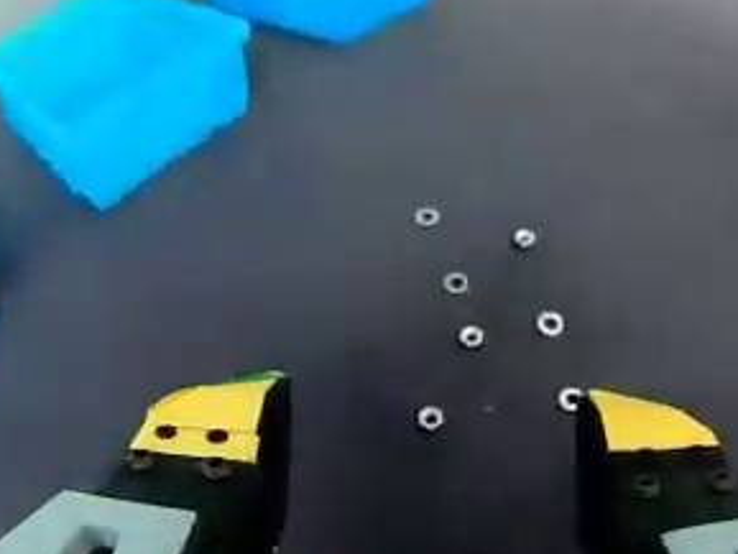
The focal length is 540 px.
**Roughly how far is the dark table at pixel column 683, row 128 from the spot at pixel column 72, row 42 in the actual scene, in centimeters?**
40cm

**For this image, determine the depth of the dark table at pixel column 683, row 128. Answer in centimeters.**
27cm

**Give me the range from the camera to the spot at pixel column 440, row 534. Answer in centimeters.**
15cm

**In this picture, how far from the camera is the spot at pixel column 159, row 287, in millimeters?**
218mm

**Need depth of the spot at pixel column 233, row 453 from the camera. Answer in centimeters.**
9cm

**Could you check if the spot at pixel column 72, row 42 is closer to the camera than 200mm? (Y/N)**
N

